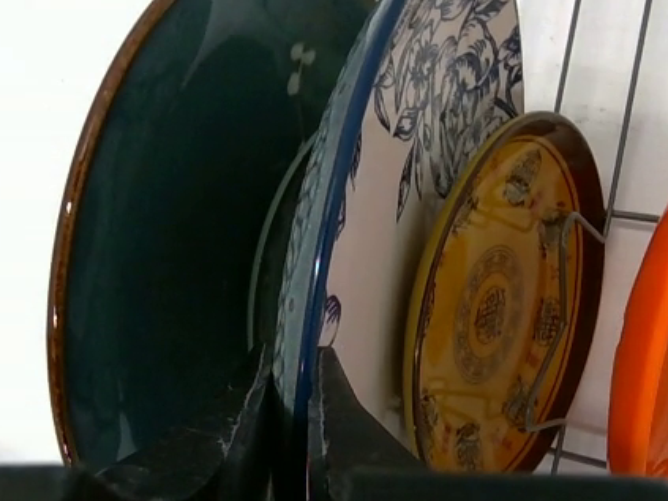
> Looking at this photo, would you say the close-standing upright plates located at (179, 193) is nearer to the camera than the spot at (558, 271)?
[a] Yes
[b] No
a
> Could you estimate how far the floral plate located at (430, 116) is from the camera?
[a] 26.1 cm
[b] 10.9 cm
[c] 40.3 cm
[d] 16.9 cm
d
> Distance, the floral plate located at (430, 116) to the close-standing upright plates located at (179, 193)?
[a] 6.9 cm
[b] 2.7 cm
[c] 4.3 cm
a
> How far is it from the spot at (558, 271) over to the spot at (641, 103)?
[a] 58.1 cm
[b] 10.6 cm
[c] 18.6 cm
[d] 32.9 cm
b
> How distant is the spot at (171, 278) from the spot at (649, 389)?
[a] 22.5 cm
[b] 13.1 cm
b
